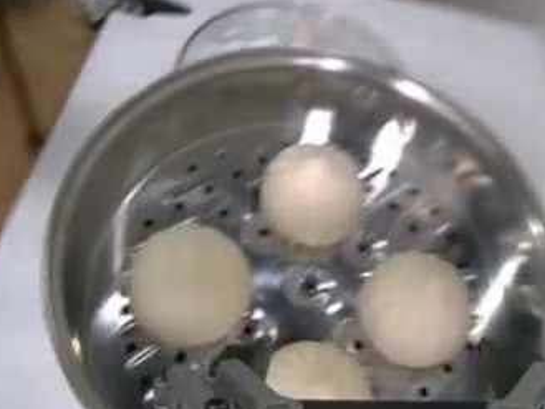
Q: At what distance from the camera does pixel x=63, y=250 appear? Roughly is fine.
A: ~31cm.
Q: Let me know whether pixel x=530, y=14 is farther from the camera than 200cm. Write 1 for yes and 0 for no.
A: 0
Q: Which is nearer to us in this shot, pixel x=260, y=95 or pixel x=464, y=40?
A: Pixel x=260, y=95.
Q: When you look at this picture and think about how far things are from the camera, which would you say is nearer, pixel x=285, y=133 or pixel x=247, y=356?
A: Pixel x=247, y=356.
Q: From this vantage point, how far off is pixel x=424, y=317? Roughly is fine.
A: ~31cm.
